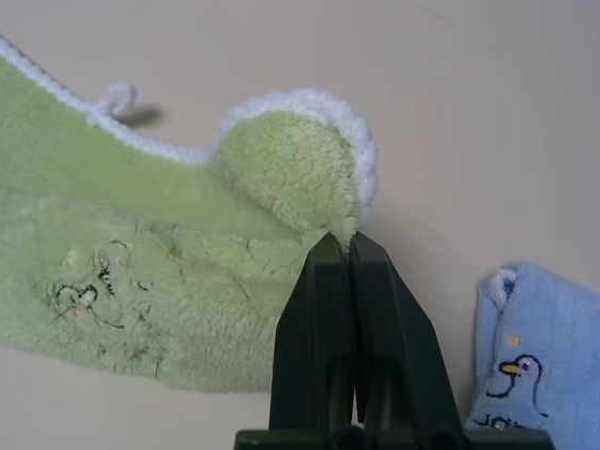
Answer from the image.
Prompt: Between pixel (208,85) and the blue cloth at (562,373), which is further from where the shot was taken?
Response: pixel (208,85)

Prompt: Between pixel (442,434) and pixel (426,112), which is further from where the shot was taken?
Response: pixel (426,112)

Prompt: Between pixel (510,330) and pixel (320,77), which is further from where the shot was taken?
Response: pixel (320,77)

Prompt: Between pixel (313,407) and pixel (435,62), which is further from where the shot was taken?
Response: pixel (435,62)

